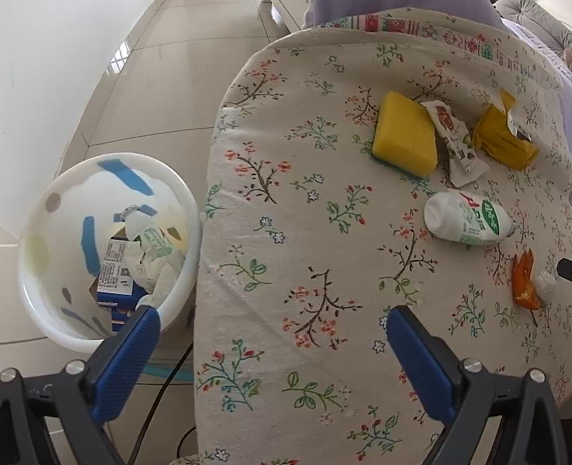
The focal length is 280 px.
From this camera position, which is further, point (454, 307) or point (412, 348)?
point (454, 307)

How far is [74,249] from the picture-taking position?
25.7 centimetres

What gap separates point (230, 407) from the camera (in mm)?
142

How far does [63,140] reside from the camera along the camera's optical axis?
0.477 m

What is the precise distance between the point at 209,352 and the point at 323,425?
8.8 centimetres

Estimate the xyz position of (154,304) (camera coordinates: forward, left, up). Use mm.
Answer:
(223, 119, -65)

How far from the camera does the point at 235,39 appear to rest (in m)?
0.929

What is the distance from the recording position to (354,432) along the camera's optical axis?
0.144 m

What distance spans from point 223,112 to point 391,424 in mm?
301

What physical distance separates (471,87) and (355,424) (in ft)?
1.142

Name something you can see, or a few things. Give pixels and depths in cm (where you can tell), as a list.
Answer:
- dark cable (151,411)
- white wall (16,62)
- yellow sponge (405,140): 22.0 cm
- white bin (101,245): 30.6 cm
- floral-clothed table (307,263): 19.2 cm

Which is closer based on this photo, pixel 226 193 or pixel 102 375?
pixel 102 375

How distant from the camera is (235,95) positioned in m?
0.255

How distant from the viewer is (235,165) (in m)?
0.216

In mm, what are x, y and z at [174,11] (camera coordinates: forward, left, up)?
(1078, 608, 1242)

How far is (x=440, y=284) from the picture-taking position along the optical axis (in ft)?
0.652

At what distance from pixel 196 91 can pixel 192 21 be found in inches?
27.34

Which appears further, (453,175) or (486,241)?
(453,175)
